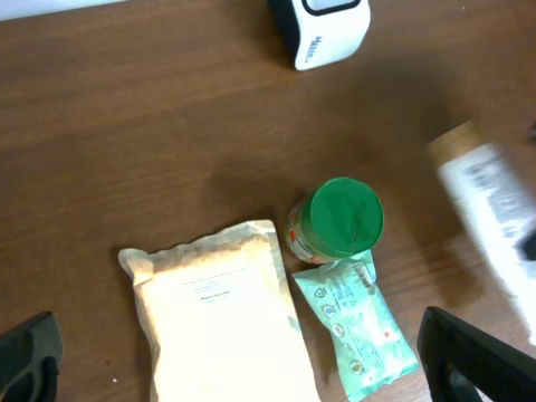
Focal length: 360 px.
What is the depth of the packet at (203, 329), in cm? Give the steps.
Physical size ≈ 13.4 cm
Opposite edges: (149, 342), (294, 309)
Apparent size = √((294 - 149)² + (342 - 309)²) = 149 px
Depth = focal length · physical size / apparent size = 360 · 13.4 / 149 = 32.4 cm
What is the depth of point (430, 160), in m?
0.428
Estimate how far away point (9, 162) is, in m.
0.352
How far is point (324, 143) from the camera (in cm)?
41.0
